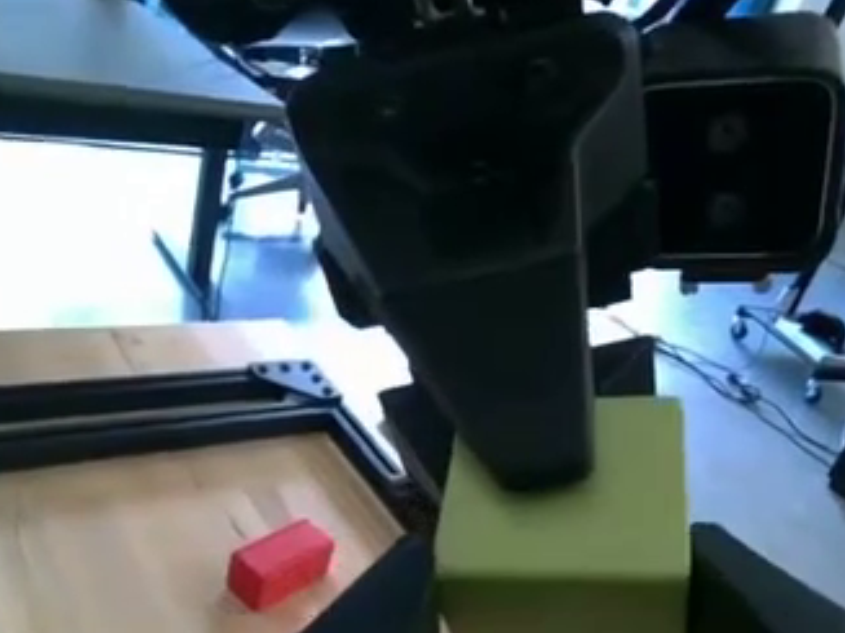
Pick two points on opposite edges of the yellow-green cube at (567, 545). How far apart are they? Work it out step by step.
Real size ≈ 2.9 cm
Opposite edges: (438, 545), (688, 545)
Size in the image = 688 - 438 = 250 px
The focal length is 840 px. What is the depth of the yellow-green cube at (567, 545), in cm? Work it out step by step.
Depth = focal length * real size / size in the image = 840 * 2.9 / 250 = 9.7 cm
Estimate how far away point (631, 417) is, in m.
0.113
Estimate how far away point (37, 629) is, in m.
0.459
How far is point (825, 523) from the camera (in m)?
2.670
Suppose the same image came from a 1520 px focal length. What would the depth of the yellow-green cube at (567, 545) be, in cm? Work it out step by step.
Depth = focal length * real size / size in the image = 1520 * 2.9 / 250 = 17.6 cm
